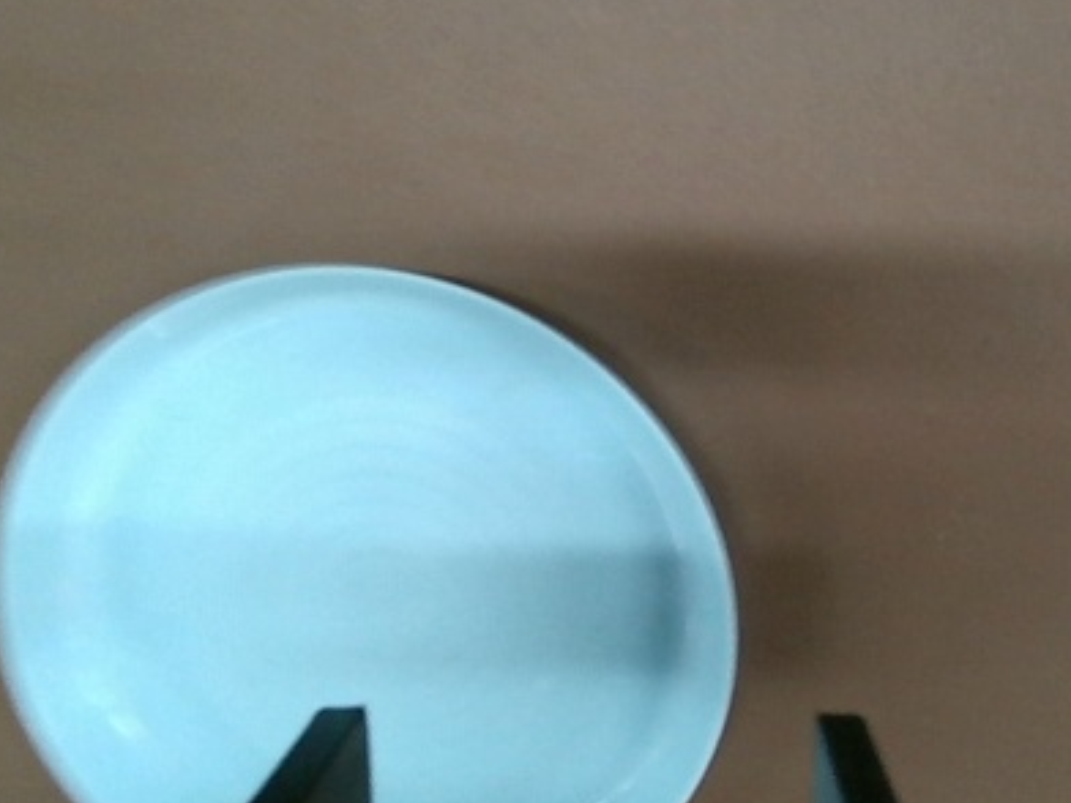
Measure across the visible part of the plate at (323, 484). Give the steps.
True size ≈ 19.2 cm
Edges: (19, 441), (710, 755)
Apparent size = √((710 − 19)² + (755 − 441)²) = 759 px
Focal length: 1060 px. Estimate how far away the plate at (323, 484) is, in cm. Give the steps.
Distance = focal length × true size / apparent size = 1060 × 19.2 / 759 = 26.8 cm
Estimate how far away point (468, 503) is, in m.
0.272
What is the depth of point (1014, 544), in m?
0.269
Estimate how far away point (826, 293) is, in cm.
25.6
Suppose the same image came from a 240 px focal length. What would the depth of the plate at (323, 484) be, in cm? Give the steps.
Distance = focal length × true size / apparent size = 240 × 19.2 / 759 = 6.1 cm
